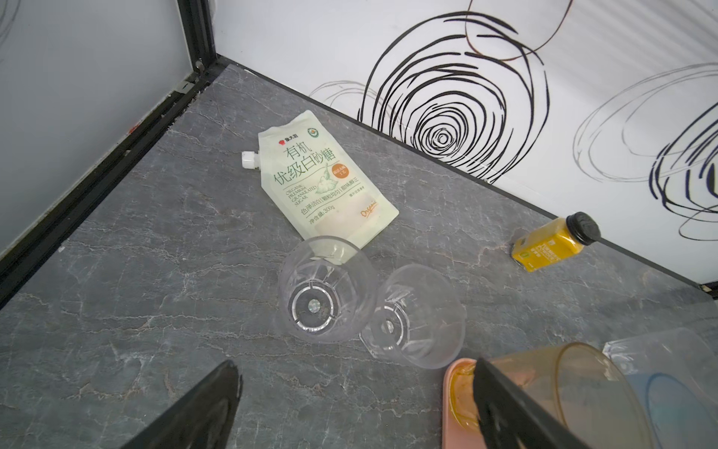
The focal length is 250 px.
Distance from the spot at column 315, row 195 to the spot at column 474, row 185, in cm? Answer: The vector from the spot at column 474, row 185 to the spot at column 315, row 195 has a length of 31 centimeters.
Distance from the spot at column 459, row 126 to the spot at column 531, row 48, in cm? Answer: The vector from the spot at column 531, row 48 to the spot at column 459, row 126 has a length of 13 centimeters.
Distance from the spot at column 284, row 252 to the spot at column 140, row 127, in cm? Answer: The vector from the spot at column 140, row 127 to the spot at column 284, row 252 has a length of 28 centimeters.
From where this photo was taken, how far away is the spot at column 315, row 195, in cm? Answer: The spot at column 315, row 195 sits 33 centimeters from the camera.
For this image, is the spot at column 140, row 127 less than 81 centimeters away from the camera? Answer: yes
